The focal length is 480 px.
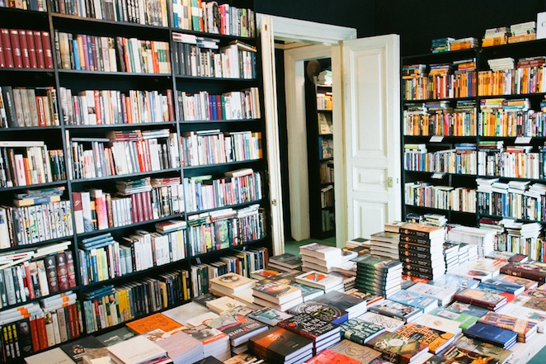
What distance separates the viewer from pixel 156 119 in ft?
12.3

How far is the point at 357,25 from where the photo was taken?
218 inches

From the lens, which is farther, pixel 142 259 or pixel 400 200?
pixel 400 200

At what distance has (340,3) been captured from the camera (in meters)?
5.32

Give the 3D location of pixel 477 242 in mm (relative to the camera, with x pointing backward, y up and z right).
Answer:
(-3023, -394, 1334)

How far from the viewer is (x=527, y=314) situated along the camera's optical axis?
2.15 m

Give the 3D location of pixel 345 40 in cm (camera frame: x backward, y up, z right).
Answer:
(-525, 154, 81)

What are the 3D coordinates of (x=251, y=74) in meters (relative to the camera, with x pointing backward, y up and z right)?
(-4.26, 0.94, -0.18)

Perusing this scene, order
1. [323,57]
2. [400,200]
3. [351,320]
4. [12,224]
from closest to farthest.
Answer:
[351,320] → [12,224] → [400,200] → [323,57]

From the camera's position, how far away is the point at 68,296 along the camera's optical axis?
132 inches

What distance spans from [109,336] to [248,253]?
2090 millimetres

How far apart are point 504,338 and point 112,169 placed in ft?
9.13

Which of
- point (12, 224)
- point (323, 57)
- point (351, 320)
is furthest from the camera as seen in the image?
point (323, 57)

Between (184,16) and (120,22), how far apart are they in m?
0.54

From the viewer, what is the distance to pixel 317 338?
1.99 metres

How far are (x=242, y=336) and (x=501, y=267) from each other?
1657 mm

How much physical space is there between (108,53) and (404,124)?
9.89 ft

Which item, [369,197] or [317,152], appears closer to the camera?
[369,197]

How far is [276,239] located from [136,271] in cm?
130

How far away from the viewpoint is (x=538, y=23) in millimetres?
3980

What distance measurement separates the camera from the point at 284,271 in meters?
2.90

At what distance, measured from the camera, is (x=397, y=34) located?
5101 mm

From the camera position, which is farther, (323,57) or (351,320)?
(323,57)
